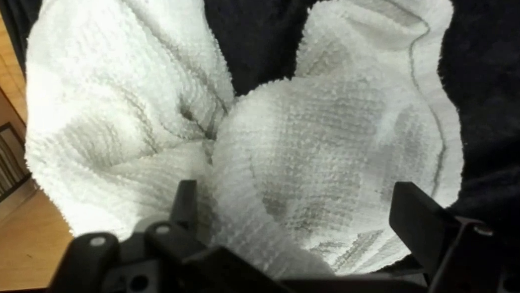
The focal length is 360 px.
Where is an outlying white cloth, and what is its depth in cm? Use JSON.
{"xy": [296, 152], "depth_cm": 15.5}
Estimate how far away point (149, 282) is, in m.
0.11
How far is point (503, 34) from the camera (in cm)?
16.4
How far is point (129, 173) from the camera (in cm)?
15.1
